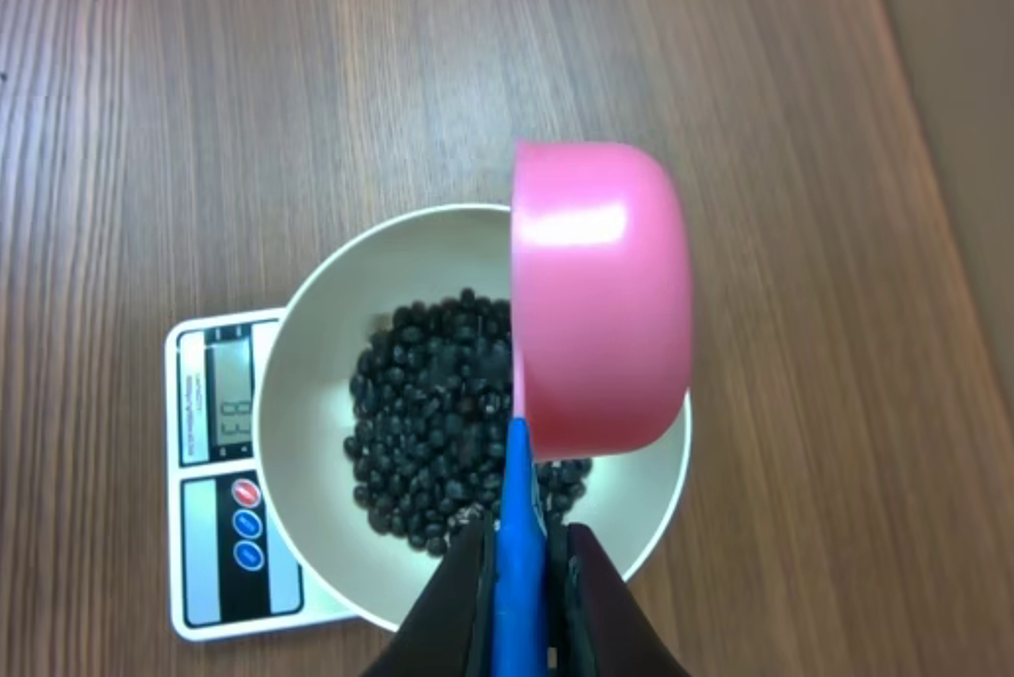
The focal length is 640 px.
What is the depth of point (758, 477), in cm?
35.7
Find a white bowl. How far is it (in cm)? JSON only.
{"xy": [434, 252], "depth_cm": 28.1}
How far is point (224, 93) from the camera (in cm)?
37.0
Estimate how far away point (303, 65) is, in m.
0.38
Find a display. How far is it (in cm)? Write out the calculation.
Location: (234, 391)
Edges: (231, 342), (234, 444)
Apparent size = √((234 - 231)² + (444 - 342)²) = 102 px
True size ≈ 5.1 cm
Depth = focal length × true size / apparent size = 640 × 5.1 / 102 = 32.0 cm
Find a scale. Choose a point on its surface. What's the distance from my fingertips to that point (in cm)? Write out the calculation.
Where the fingertips would meet: at (529, 556), depth ≈ 9.5 cm
Scale: at (244, 589), depth ≈ 29.3 cm
Ahead = object depth - fingertip depth = 29.3 - 9.5 = 19.8 cm
Right of the fingertips ≈ -13.3 cm
Down from the fingertips ≈ 8.9 cm
Distance = √(ahead² + right² + down²) = √(19.8² + (-13.3)² + 8.9²) = 25.5 cm
